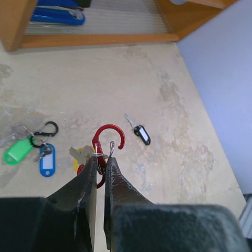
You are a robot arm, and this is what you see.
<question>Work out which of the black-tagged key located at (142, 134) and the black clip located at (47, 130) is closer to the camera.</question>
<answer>the black clip</answer>
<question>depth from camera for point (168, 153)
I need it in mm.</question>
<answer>470 mm</answer>
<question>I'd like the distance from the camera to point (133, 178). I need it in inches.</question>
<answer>15.2 in</answer>
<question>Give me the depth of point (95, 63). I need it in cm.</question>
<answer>40.2 cm</answer>
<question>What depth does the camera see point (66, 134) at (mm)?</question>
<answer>322 mm</answer>
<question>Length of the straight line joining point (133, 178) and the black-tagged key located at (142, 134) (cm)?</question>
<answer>9.1 cm</answer>
